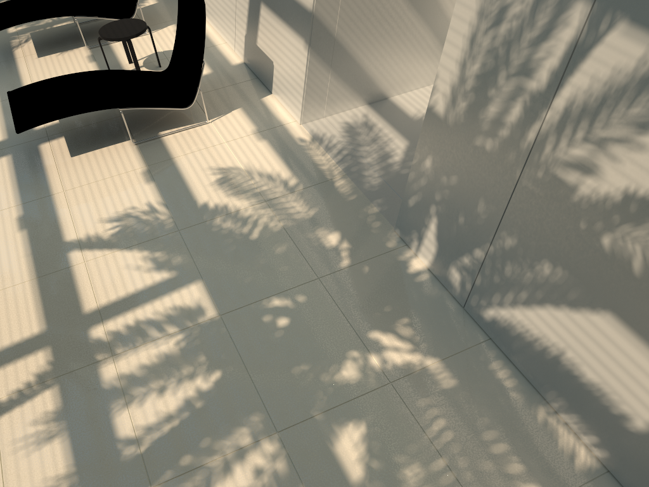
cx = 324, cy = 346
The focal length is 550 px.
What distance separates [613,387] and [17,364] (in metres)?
3.92

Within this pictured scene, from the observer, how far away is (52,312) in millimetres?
4293

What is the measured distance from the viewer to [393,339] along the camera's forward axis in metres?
3.92

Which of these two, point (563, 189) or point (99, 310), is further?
point (99, 310)

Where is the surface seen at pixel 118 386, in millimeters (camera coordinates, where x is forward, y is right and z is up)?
(3806, -1416, -276)

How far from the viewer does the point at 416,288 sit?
422cm

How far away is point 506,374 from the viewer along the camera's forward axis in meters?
3.68

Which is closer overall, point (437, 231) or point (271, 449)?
point (271, 449)

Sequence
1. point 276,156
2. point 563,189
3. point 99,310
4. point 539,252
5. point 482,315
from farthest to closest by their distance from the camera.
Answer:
point 276,156, point 99,310, point 482,315, point 539,252, point 563,189

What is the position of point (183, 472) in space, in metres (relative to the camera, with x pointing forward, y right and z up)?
(3.37, -0.86, -0.77)

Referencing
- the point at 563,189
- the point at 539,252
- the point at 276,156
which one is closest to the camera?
the point at 563,189

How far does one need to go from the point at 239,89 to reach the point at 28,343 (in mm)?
3904

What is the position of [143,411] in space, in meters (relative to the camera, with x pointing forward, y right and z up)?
(3.67, -1.20, -0.43)

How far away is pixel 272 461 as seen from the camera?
3.38 metres

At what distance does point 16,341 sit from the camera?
413 centimetres

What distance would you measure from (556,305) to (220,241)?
2.75 m

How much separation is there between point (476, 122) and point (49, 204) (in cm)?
392

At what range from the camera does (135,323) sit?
164 inches

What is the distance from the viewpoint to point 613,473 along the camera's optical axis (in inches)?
125

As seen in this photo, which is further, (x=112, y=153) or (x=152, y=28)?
(x=152, y=28)

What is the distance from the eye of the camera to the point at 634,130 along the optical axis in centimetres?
262

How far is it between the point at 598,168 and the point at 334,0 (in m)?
3.44

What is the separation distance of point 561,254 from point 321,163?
286 cm
